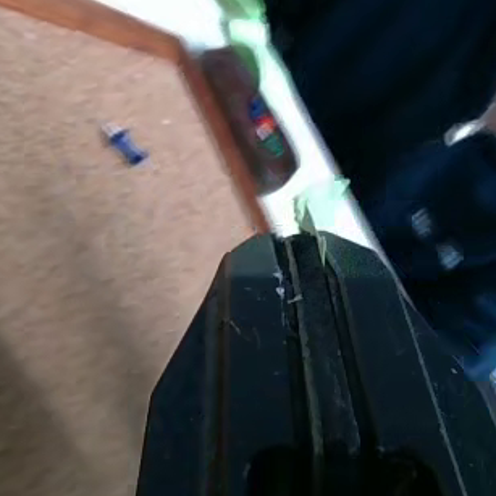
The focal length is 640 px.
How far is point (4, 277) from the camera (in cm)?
14.7
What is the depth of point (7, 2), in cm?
20.8
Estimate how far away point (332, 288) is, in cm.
7.3
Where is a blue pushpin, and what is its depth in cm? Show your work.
Position in the image: (118, 136)
Opposite edges: (107, 124), (142, 162)
Apparent size = sqrt((142 - 107)**2 + (162 - 124)**2) = 52 px
True size ~ 1.9 cm
Depth = focal length * true size / apparent size = 640 * 1.9 / 52 = 23.4 cm
